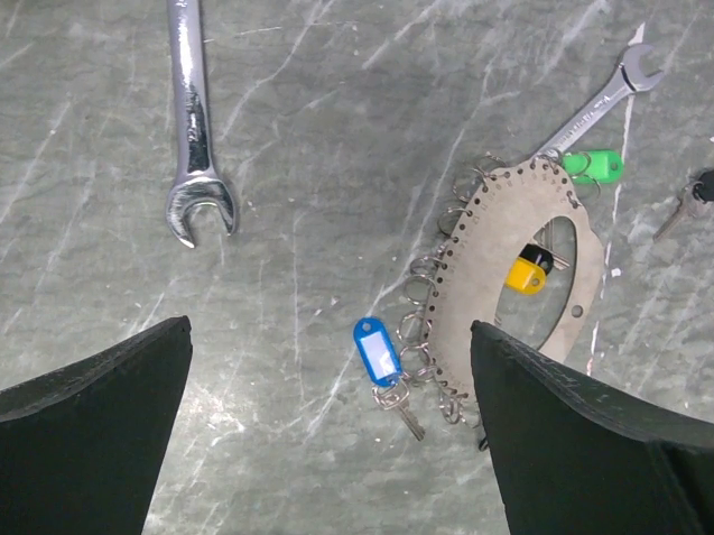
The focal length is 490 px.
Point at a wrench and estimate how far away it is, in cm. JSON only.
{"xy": [628, 81], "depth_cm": 33.4}
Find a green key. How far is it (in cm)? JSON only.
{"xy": [595, 165], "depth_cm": 33.6}
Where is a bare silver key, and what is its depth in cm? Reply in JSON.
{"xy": [694, 208], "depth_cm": 35.0}
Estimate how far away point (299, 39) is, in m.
0.31
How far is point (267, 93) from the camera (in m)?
0.31
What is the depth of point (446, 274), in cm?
32.4
